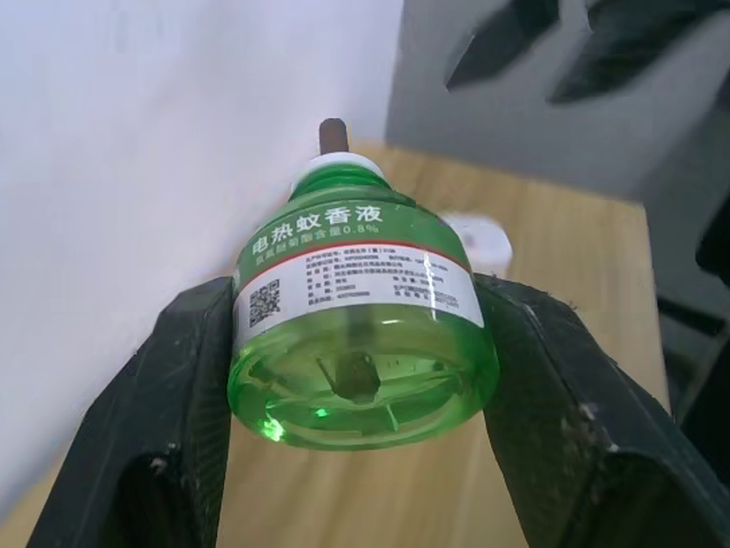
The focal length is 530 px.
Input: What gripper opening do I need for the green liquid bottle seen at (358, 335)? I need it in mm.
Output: My estimate is 37 millimeters.
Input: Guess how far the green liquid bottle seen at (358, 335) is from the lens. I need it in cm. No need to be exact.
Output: Approximately 7 centimeters.
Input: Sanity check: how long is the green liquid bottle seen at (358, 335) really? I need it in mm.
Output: Approximately 56 millimeters.
